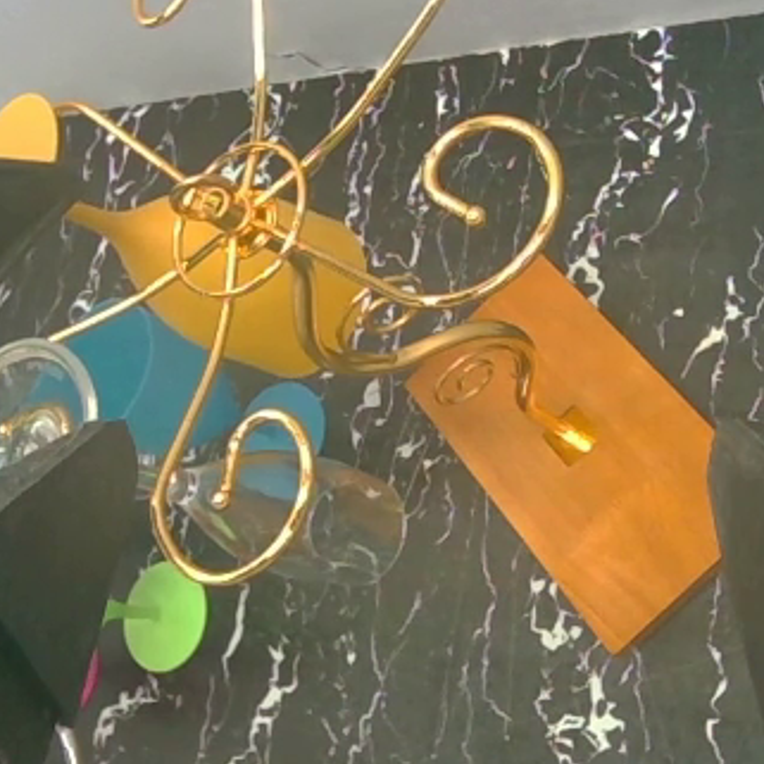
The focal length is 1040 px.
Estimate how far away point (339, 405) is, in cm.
70.1
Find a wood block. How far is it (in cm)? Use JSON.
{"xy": [610, 512], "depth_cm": 56.1}
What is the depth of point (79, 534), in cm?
12.7
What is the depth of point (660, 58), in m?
0.663
